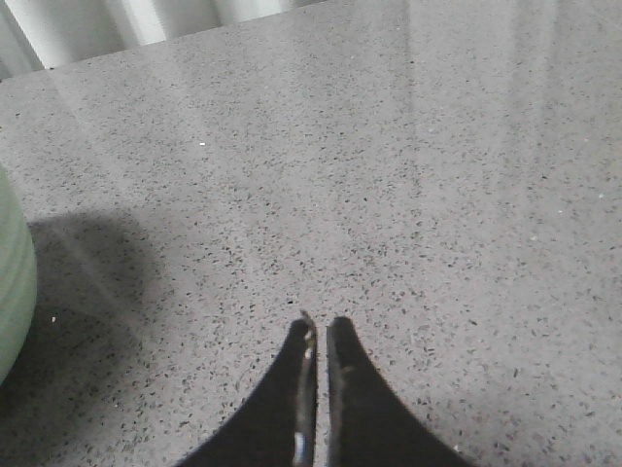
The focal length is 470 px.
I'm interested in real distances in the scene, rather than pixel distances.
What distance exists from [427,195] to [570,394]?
13.5 cm

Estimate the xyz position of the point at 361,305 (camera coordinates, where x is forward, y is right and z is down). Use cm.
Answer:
(23.8, 2.3, 4.1)

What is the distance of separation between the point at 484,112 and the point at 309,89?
5.91 inches

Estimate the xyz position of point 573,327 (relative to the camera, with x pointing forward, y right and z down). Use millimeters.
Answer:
(209, 113, 45)

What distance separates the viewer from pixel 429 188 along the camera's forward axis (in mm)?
293

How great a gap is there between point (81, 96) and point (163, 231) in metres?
0.269

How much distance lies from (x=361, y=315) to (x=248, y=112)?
0.772 ft

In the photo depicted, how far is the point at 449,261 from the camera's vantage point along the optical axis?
0.248 meters

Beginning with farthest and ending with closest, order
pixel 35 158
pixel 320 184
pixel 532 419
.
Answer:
pixel 35 158 → pixel 320 184 → pixel 532 419

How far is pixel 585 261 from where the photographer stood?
23.3 centimetres

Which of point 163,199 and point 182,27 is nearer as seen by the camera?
point 163,199

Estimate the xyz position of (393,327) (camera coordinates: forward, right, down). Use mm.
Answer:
(226, 37, 49)

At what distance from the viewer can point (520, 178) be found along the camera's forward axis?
0.932 ft

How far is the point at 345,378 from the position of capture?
8.3 centimetres

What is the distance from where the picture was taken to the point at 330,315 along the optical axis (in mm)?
237

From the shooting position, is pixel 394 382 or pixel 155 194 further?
pixel 155 194

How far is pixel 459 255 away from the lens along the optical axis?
9.85 inches

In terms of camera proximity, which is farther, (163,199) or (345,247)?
(163,199)

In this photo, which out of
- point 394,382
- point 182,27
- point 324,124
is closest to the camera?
point 394,382

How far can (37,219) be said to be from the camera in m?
0.347

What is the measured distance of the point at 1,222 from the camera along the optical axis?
0.200 m

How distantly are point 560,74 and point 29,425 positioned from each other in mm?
400

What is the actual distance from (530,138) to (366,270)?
0.485 ft
